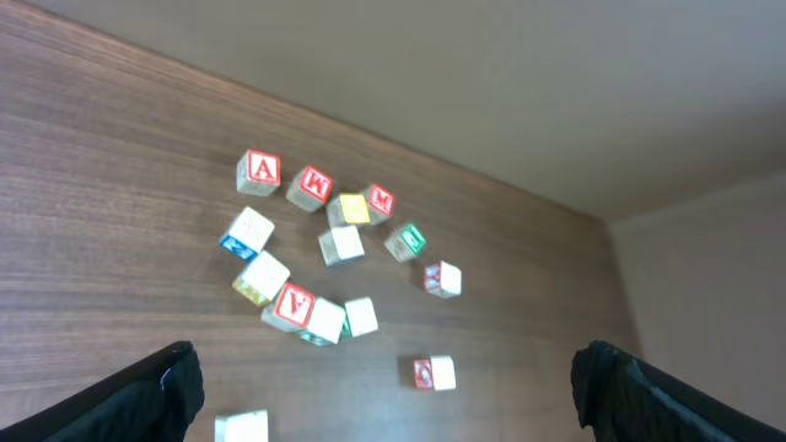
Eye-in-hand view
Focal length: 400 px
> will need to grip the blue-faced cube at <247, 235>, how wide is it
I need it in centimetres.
The physical width of the blue-faced cube at <247, 235> comes out to 3.2 cm.
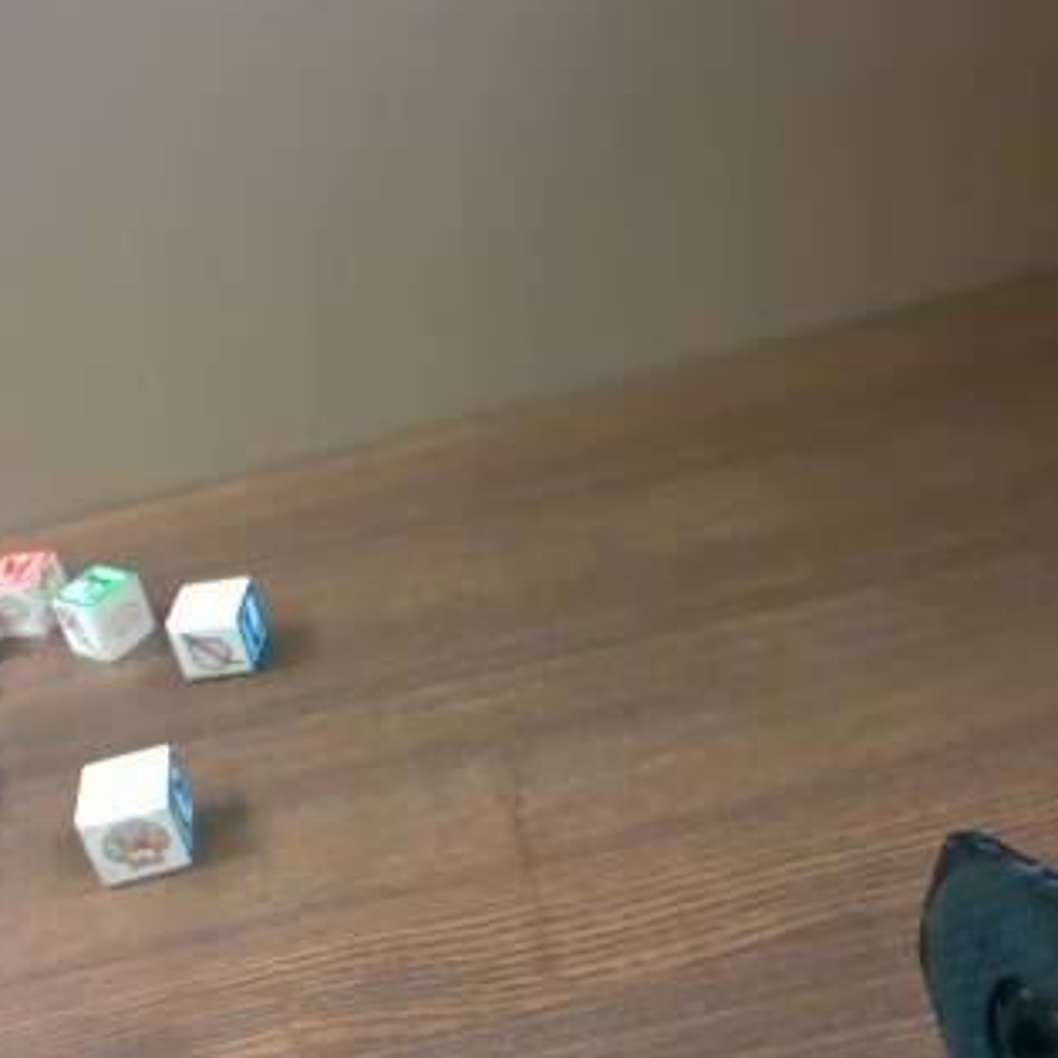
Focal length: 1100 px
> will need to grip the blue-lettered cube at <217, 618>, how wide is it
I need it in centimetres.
The physical width of the blue-lettered cube at <217, 618> comes out to 3.8 cm.
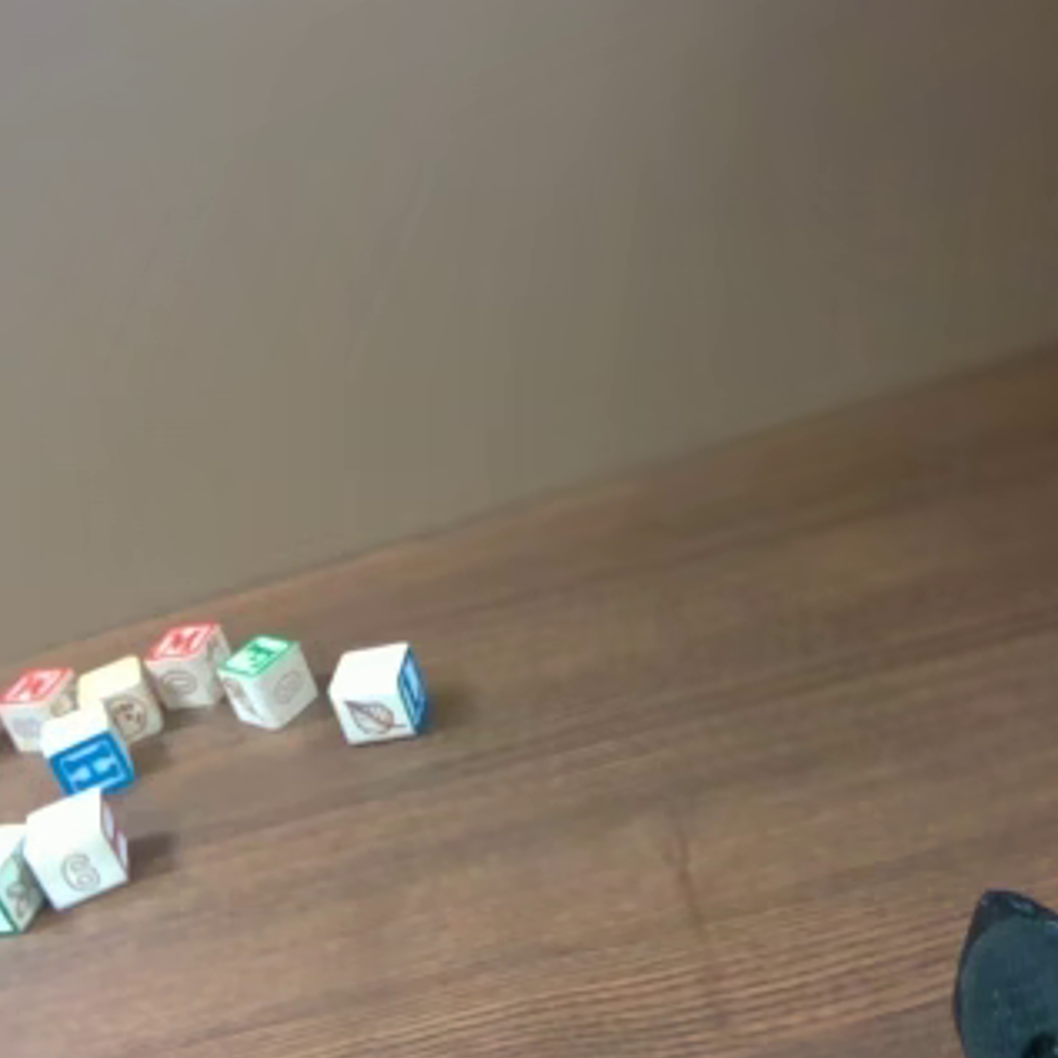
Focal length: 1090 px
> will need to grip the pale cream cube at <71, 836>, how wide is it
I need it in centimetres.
The physical width of the pale cream cube at <71, 836> comes out to 3.6 cm.
